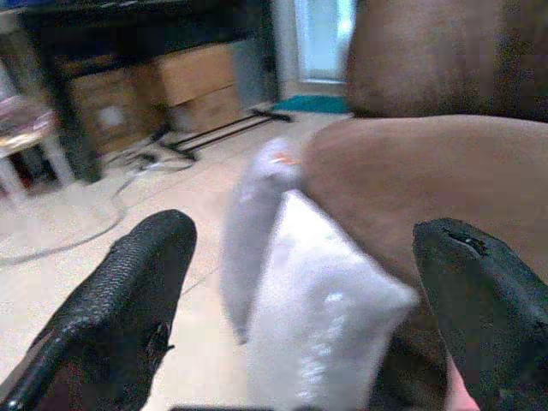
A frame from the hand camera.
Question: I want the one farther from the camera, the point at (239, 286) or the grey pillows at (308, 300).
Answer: The point at (239, 286), by depth.

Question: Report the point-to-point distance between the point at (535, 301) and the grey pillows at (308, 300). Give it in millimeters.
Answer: 353 millimetres

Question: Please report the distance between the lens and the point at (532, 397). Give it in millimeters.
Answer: The point at (532, 397) sits about 64 millimetres away.

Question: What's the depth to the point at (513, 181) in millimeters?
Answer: 440 millimetres from the camera.

